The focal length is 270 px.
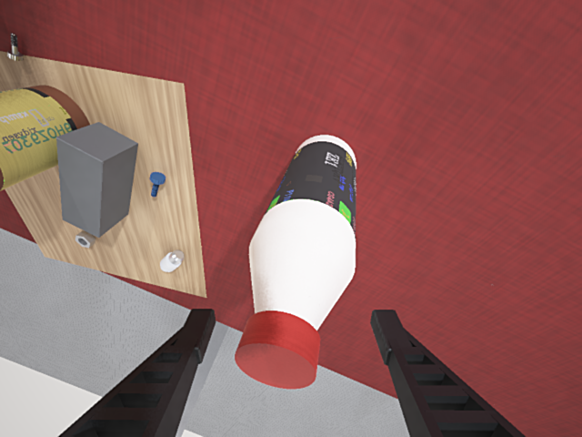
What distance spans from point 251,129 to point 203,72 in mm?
56

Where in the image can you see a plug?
(172, 260)

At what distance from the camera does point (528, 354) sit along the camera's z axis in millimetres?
321

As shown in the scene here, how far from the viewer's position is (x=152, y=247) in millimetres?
347

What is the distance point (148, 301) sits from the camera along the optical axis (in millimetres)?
1958

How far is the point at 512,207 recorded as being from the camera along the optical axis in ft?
0.738

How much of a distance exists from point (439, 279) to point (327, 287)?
22.5 centimetres

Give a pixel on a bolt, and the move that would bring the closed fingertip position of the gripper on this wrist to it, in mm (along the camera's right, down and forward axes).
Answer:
(157, 180), offset (-133, -81, 147)

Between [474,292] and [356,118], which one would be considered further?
[474,292]

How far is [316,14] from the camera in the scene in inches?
7.02

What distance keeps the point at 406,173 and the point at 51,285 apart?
2.792m

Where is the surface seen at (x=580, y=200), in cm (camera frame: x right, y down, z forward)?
(22.8, -1.4, 21.1)

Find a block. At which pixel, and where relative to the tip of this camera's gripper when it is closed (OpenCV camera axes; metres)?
[95,177], offset (-0.172, -0.080, 0.116)

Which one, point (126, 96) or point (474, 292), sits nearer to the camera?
point (126, 96)

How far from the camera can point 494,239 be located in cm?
24.5

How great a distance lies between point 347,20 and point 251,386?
9.242 ft

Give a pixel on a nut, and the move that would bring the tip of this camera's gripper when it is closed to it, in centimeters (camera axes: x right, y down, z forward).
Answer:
(85, 238), offset (-26.8, -1.7, 22.9)

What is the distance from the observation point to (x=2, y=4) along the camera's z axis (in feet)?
0.704

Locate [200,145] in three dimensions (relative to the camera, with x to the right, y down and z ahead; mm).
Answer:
(-84, -68, 250)

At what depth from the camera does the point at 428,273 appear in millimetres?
282

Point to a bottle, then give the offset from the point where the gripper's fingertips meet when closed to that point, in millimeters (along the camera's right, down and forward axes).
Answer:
[300, 264], offset (3, -25, -9)

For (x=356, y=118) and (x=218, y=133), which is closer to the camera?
(x=356, y=118)
